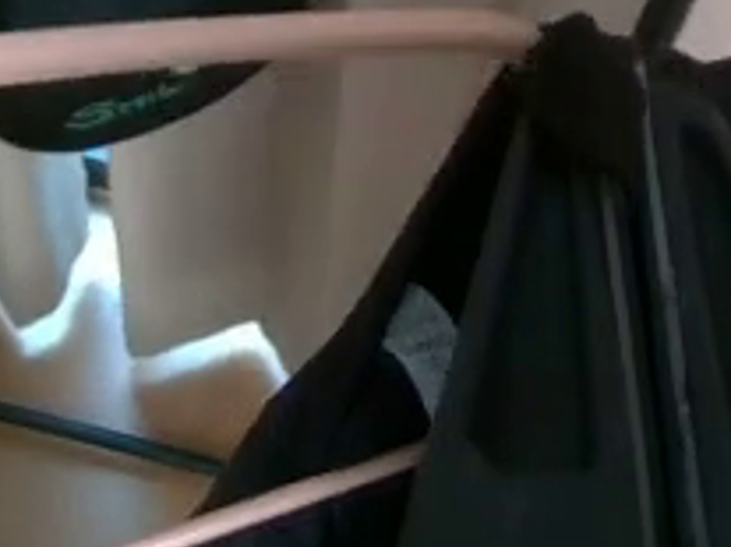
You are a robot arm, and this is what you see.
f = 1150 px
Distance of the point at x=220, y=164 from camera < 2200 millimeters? yes
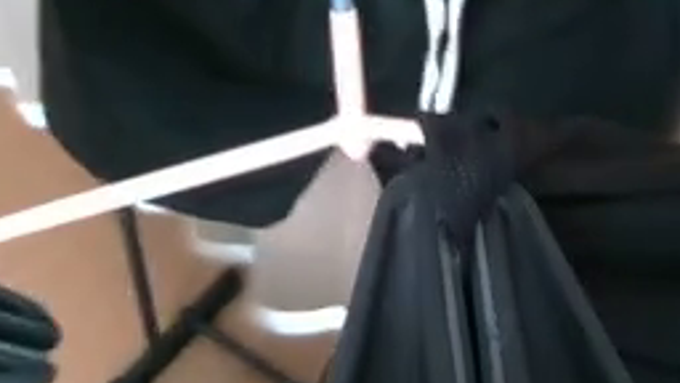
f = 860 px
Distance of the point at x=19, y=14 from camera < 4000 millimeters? yes
